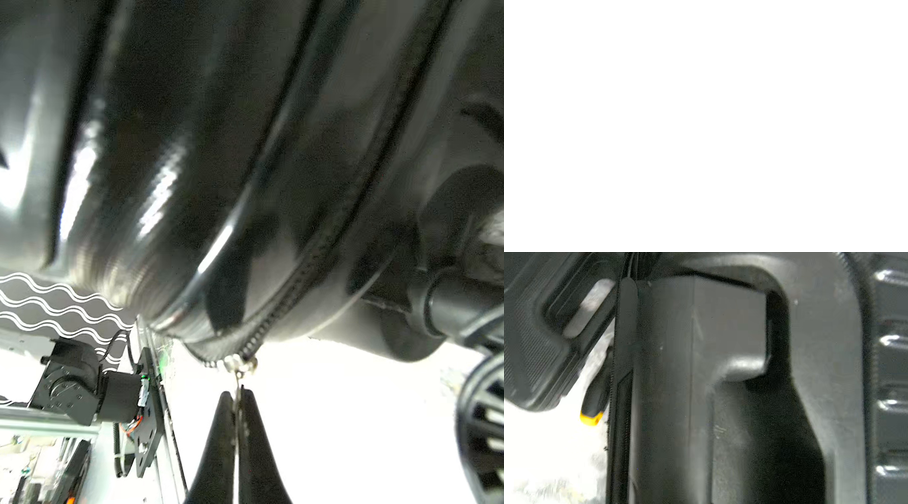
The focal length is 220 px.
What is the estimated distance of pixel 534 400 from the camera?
16.9 cm

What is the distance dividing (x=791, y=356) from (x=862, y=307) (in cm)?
3.4

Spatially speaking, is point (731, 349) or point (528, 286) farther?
point (528, 286)

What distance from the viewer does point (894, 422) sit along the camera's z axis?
0.341 ft

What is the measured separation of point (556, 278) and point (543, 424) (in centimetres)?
14.3

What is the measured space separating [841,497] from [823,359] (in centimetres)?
4.2

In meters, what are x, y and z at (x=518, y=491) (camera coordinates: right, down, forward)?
(-0.199, 0.112, 0.201)

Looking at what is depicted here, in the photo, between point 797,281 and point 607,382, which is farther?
point 607,382

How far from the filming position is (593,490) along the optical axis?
8.88 inches

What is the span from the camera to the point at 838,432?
80mm

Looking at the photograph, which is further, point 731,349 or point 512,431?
point 512,431

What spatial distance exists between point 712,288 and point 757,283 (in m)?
0.017

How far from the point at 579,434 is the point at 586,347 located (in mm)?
94

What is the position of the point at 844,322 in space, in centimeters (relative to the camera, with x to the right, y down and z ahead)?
(4.5, -1.7, 8.3)

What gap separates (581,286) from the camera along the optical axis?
0.727ft

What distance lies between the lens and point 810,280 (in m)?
0.079

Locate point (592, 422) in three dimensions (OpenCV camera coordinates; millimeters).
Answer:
(-121, 45, 219)

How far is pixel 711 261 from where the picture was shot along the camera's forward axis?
7.1cm

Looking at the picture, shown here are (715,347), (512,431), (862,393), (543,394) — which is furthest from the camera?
(512,431)

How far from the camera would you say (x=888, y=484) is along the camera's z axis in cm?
10.0

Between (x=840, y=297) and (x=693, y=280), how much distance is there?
5.1 centimetres

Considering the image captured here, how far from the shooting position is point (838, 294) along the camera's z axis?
8.3 centimetres

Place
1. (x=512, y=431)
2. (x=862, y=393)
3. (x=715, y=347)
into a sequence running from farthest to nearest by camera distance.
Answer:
(x=512, y=431)
(x=862, y=393)
(x=715, y=347)
